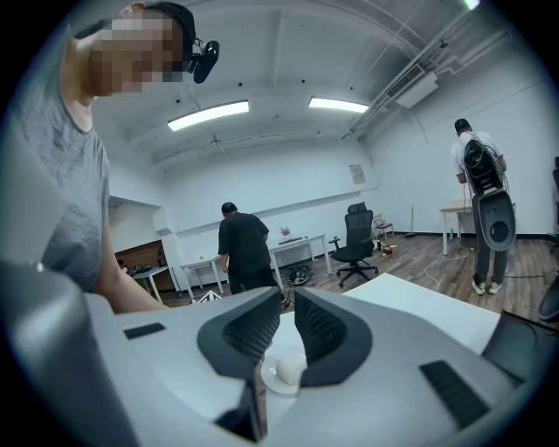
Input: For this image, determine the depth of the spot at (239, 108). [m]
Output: Maybe 1.381 metres.
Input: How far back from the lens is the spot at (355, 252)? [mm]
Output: Around 1690 millimetres.
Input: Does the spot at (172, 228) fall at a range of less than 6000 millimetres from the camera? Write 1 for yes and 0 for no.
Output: 1
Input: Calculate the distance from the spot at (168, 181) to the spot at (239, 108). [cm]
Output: 241.9 centimetres or so.
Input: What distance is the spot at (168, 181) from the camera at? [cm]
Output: The spot at (168, 181) sits about 242.4 centimetres away.
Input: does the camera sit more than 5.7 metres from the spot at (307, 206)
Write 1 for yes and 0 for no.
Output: 0
